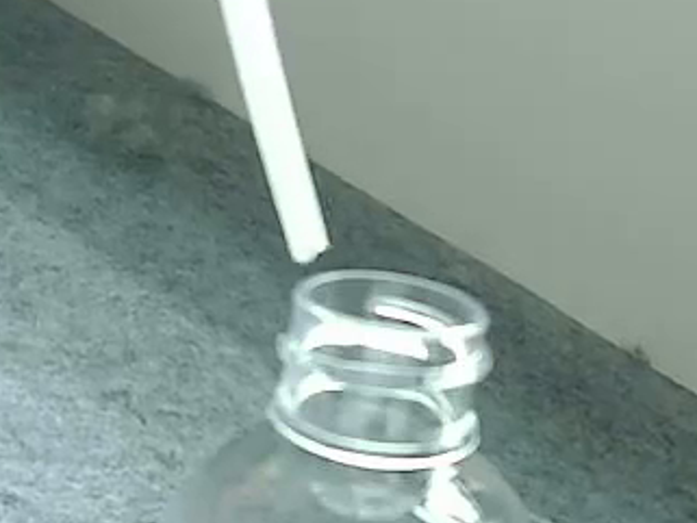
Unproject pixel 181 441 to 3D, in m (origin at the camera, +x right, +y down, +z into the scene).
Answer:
(-0.050, 0.054, 0.287)

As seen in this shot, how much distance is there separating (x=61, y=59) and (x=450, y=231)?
0.655 ft

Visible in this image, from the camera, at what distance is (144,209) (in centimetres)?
38.5

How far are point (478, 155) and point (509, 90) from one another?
0.104 feet

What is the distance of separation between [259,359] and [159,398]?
0.047 metres

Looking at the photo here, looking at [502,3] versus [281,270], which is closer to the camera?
[281,270]

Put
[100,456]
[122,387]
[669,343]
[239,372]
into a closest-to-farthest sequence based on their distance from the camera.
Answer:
[100,456], [122,387], [239,372], [669,343]

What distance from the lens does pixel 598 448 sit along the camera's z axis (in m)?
0.375

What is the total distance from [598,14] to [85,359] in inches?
9.90

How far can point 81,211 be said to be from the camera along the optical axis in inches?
14.44

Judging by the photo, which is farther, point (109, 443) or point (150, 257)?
point (150, 257)

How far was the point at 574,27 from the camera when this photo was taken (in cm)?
41.9

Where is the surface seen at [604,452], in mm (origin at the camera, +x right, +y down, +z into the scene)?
(98, 73, 373)

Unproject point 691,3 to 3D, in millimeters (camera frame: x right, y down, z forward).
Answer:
(133, -100, 398)

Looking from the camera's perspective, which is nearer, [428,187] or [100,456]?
[100,456]

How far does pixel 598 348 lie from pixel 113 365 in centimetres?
23.1

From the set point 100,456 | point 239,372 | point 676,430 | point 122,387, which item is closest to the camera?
point 100,456

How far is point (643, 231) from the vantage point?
1.421 ft

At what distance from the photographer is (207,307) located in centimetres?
34.9

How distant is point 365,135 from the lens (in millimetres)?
471

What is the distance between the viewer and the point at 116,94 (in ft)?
1.507

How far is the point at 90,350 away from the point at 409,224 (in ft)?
0.664

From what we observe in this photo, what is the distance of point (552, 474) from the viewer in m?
0.348
